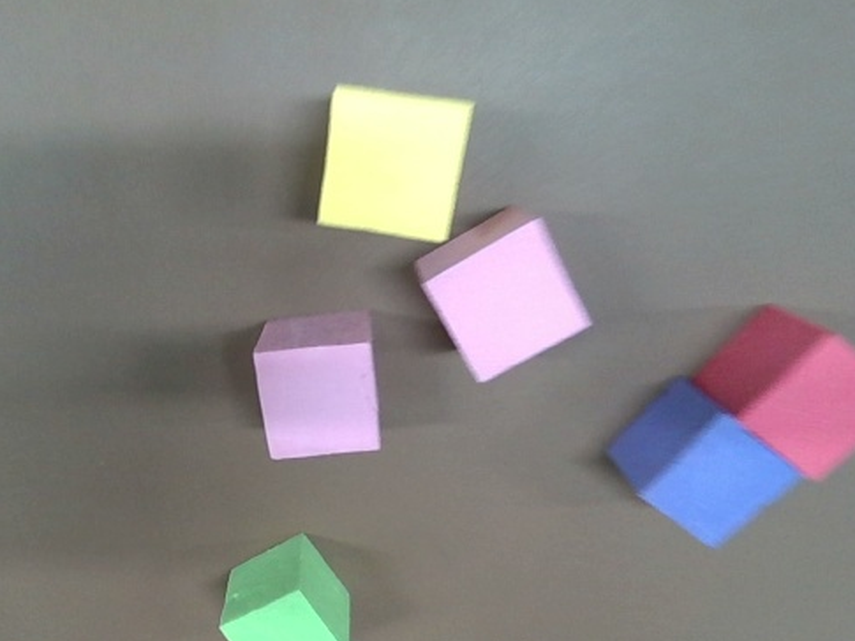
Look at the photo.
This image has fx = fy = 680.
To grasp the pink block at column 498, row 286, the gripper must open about 2.4 inches.
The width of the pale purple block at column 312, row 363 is 2.4 inches.
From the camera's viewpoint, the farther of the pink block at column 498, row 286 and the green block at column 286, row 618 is the green block.
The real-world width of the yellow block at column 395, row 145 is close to 2.4 inches.
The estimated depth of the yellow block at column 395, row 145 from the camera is 11.9 inches.
